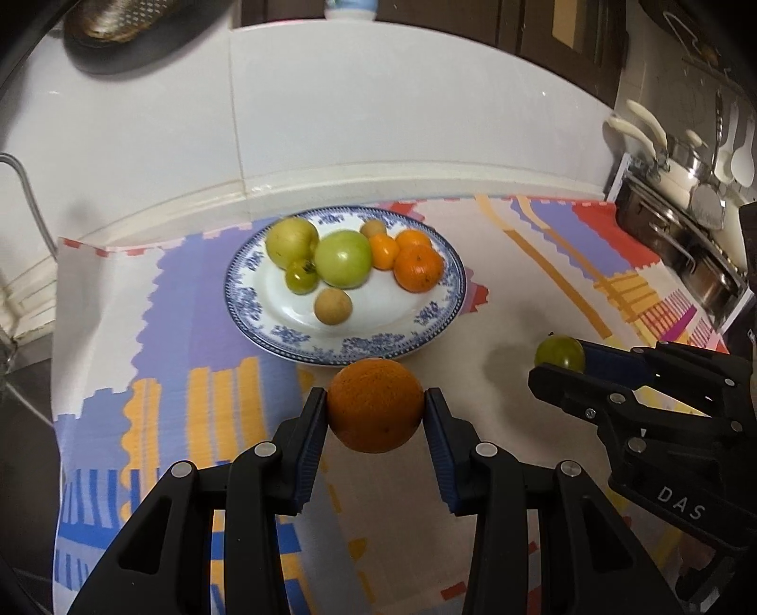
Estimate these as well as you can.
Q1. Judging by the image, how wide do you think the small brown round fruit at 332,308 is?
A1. About 2.8 cm.

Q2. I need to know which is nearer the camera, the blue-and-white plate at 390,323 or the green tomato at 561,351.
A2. The green tomato.

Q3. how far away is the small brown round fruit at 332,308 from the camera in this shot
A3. About 20.8 cm.

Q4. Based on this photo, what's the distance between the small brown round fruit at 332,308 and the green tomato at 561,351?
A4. About 15.2 cm.

